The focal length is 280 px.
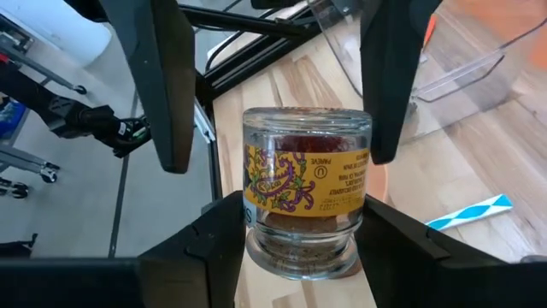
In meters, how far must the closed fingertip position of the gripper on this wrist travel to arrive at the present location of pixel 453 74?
0.216

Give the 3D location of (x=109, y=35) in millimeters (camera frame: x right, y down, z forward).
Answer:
(-2186, -1590, 3637)

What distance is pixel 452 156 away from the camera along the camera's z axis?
30.7cm

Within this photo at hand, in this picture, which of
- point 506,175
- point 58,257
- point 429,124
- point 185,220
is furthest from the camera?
point 58,257

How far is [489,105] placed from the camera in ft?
1.024

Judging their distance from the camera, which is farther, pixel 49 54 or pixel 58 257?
pixel 49 54

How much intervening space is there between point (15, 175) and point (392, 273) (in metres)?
4.270

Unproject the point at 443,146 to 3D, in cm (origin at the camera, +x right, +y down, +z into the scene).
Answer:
(19.4, -1.0, 31.7)

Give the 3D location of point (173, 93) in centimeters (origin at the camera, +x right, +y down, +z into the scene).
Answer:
(-3.2, -2.0, 8.7)

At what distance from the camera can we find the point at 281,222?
8.0 centimetres

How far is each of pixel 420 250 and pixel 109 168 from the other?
2793 millimetres

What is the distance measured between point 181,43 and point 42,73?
4012mm

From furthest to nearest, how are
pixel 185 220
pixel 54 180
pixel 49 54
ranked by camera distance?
pixel 49 54 → pixel 54 180 → pixel 185 220

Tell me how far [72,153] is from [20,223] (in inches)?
32.47

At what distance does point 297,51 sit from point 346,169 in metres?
0.490

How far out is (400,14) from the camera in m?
0.078

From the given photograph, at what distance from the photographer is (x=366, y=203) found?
93mm

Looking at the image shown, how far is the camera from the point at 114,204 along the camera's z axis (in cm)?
214.9

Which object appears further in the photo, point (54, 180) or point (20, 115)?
point (20, 115)

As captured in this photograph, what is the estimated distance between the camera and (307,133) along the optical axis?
0.073m

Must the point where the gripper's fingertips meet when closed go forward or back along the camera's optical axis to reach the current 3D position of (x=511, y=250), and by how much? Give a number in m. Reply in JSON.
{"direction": "forward", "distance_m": 0.139}

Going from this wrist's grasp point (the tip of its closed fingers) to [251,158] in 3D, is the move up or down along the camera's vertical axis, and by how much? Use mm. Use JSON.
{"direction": "up", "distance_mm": 18}

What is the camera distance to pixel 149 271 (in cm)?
3.8

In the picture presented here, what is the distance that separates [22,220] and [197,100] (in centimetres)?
337.8

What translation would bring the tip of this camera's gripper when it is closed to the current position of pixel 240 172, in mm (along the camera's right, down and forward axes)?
(-66, 9, 345)

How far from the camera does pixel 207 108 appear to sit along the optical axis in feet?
1.912

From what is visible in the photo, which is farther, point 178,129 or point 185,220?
point 185,220
